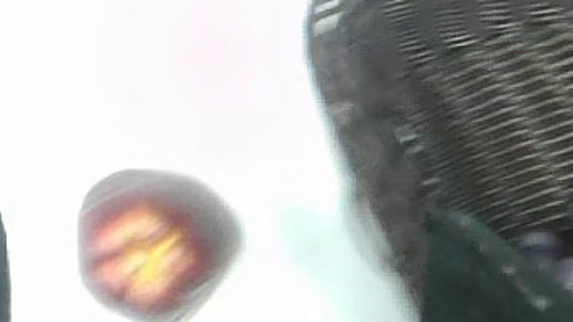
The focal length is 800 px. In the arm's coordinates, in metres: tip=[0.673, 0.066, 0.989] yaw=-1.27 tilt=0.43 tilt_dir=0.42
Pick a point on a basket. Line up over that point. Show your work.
Basket: at (443, 97)
Where the gripper would land: (232, 154)
Error right in the image: about 0.092 m
Error up in the image: about 0.028 m
Image right, in the arm's axes = (cos(yaw), sin(yaw)) = (cos(-1.27), sin(-1.27)) = (0.296, -0.955)
Image up, in the arm's axes = (-sin(yaw), cos(yaw)) = (0.955, 0.296)
Move = error right * image right + error up * image up = 0.092 * (0.296, -0.955) + 0.028 * (0.955, 0.296) = (0.054, -0.080) m
New position = tip + move = (0.673, 0.066) + (0.054, -0.080) = (0.727, -0.014) m
Distance to move = sqrt(0.054^2 + (-0.080)^2) = 0.097 m
Lined up to begin with (within 0.02 m)? 0.097 >= 0.02, so no
